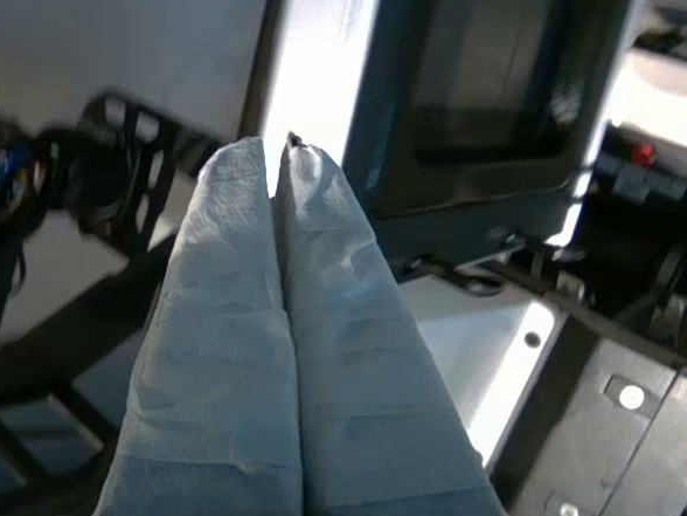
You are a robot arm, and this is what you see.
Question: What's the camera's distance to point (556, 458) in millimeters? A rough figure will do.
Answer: 532

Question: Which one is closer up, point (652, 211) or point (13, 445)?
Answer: point (13, 445)

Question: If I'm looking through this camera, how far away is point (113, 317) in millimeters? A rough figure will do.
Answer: 361

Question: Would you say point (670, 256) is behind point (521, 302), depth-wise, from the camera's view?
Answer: yes

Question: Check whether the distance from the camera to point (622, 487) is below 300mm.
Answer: no

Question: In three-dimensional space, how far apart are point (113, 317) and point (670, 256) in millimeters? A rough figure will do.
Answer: 821

